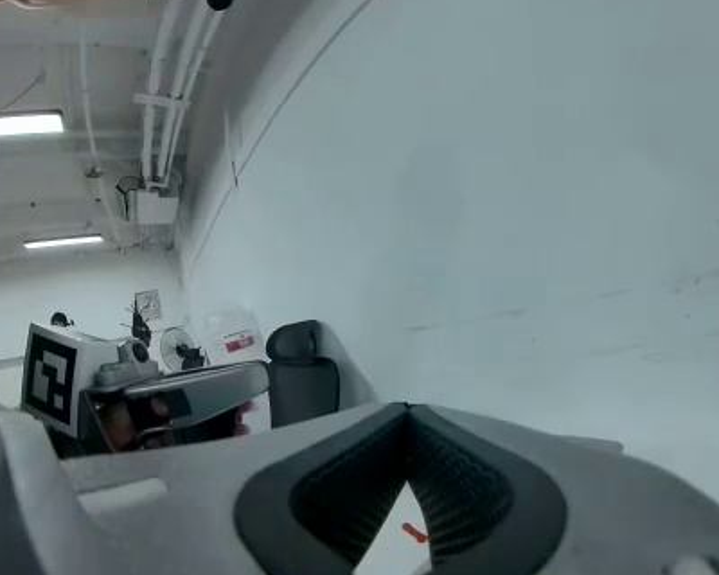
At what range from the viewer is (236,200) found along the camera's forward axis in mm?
1699

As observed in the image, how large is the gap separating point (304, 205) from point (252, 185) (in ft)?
1.994

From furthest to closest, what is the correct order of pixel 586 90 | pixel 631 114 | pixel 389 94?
pixel 389 94 > pixel 586 90 > pixel 631 114

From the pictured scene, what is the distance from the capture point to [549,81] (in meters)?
0.364

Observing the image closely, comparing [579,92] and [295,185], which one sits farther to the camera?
[295,185]

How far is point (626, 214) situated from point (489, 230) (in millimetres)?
271

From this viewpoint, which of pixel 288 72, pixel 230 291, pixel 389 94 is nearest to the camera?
pixel 389 94

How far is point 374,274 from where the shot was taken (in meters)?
0.816

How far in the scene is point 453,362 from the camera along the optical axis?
64.0 cm

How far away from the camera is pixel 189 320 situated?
4468 mm

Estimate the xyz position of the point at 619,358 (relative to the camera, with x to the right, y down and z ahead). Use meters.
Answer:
(0.464, 0.140, 0.351)

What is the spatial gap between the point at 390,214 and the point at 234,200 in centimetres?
140.3

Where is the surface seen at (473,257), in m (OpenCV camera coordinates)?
(0.252, -0.066, 0.563)

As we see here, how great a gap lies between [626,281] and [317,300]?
98.2 cm

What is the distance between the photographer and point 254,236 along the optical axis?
4.976ft

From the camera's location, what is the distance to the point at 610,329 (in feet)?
1.186

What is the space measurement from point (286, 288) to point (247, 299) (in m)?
0.621

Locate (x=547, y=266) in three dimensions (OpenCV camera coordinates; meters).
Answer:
(0.359, -0.038, 0.443)

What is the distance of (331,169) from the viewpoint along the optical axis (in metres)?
0.905

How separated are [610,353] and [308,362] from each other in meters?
0.963

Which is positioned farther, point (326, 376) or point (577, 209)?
point (326, 376)

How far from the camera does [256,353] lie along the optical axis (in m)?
1.689

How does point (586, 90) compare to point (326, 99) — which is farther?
point (326, 99)
